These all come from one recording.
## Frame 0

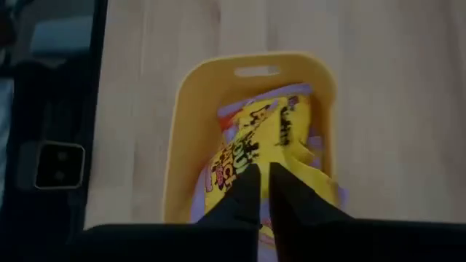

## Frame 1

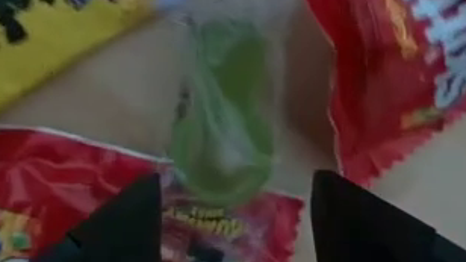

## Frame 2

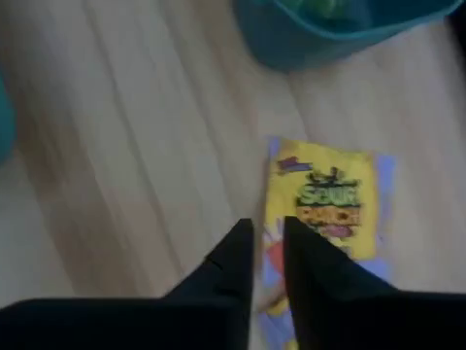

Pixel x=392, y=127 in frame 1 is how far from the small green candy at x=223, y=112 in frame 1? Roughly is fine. The distance is about 40 millimetres.
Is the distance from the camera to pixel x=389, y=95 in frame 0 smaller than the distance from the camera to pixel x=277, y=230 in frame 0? Nope
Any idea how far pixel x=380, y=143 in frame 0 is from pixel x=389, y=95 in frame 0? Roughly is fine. The distance is about 37 millimetres.
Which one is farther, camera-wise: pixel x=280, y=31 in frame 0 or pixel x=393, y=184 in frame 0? Looks like pixel x=280, y=31 in frame 0.
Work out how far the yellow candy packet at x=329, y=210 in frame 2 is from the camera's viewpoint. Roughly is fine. 180 millimetres, roughly.
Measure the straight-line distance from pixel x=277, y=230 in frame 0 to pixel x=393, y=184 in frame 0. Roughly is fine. Best guess: 131 millimetres.
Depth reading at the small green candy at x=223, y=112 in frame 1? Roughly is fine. It's 119 millimetres away.
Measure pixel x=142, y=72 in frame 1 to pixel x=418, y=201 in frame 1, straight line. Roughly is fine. Estimated: 84 millimetres.
